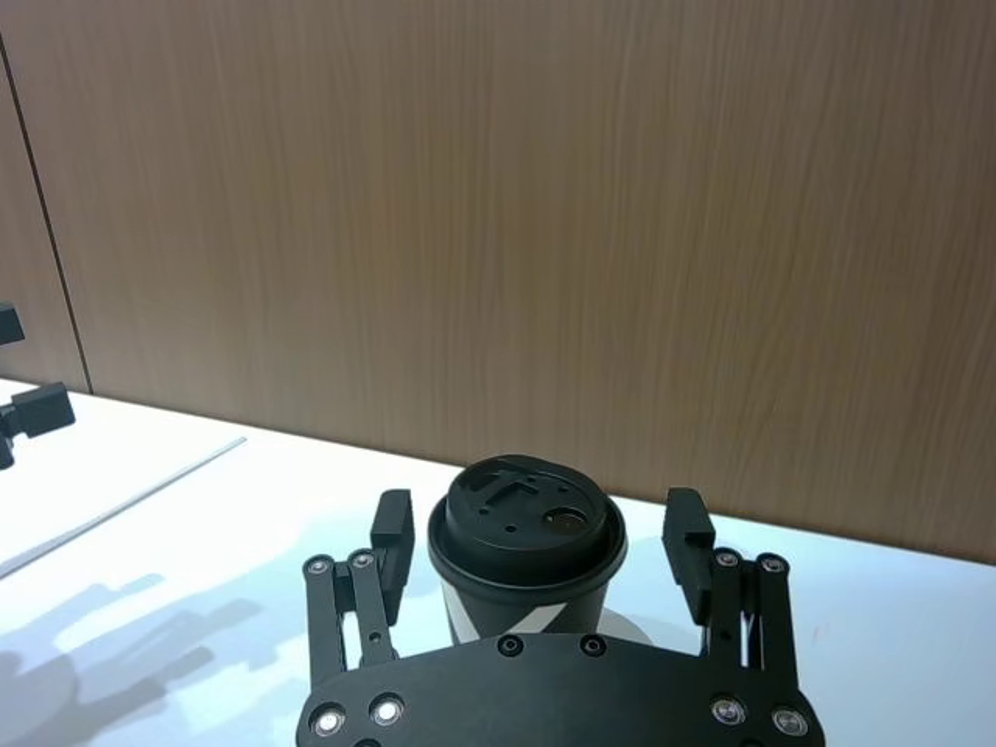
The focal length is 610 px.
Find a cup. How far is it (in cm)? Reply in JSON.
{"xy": [526, 537], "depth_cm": 25.9}
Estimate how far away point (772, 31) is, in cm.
34.1
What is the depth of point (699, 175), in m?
0.380
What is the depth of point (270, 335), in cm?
53.3
